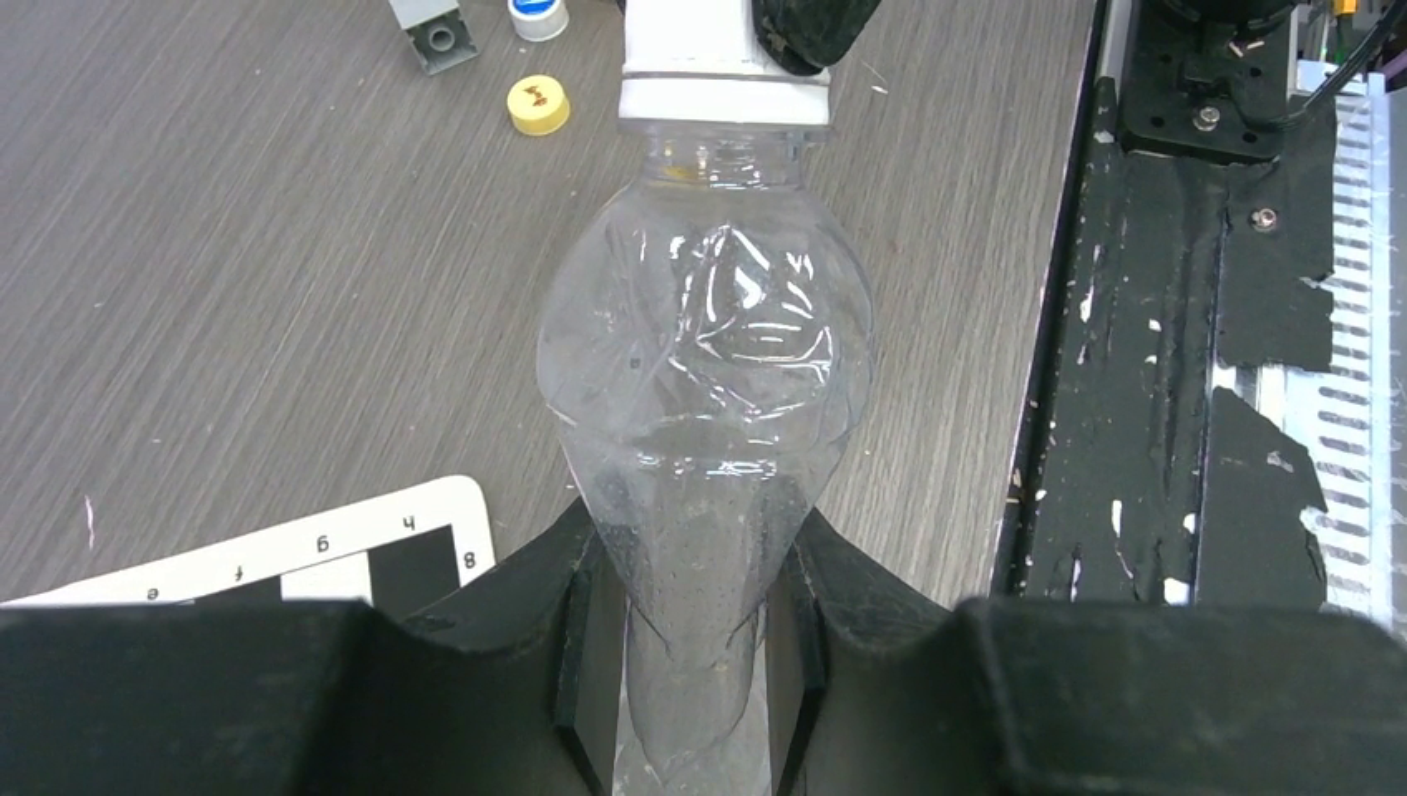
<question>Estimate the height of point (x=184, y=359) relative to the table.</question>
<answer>0.0 cm.</answer>
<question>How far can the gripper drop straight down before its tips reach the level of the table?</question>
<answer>14.4 cm.</answer>
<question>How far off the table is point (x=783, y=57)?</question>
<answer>21.8 cm.</answer>
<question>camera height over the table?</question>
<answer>28.9 cm.</answer>
